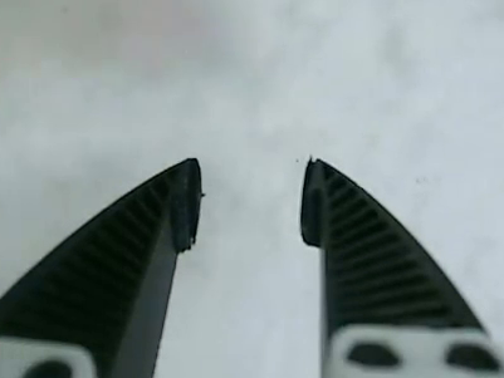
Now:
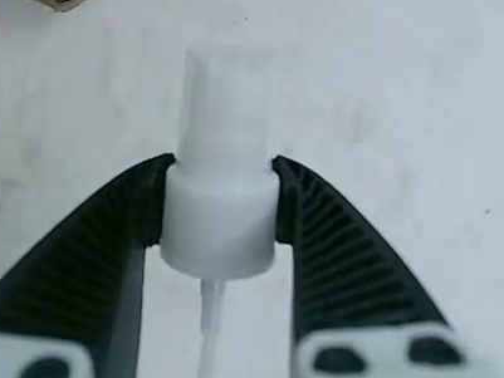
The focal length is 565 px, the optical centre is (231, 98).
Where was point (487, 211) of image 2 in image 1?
out of view
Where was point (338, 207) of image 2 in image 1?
on the gripper
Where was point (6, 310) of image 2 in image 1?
on the gripper
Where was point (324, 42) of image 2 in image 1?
out of view
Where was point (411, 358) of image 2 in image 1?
on the gripper
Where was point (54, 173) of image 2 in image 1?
[34, 100]
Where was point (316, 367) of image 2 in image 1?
on the gripper
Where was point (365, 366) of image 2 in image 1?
on the gripper
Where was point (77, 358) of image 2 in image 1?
on the gripper
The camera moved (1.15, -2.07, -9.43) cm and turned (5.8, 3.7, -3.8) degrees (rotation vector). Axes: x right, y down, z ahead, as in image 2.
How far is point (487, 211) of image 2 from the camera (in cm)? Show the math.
Match in image 1: out of view, so can't triangulate
Depth: about 26.0 cm
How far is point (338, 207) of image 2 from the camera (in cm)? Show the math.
Match in image 1: it moves with the camera, so can't triangulate
Depth: about 11.4 cm
